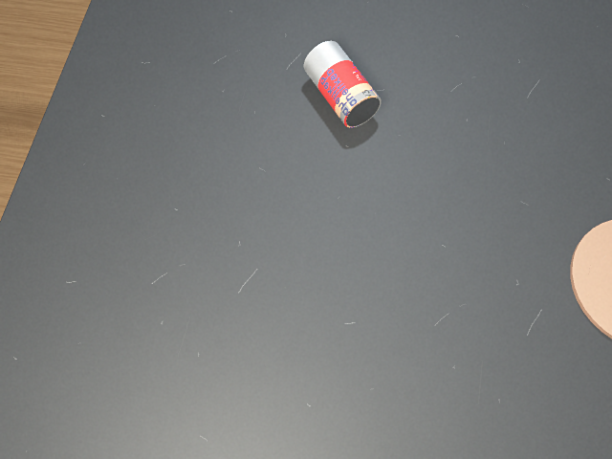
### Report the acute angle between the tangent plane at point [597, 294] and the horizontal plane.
0°

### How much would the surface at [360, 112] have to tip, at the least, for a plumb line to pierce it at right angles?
90°

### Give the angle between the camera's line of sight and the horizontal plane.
65°

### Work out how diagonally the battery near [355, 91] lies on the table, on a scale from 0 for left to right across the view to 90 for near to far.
60°

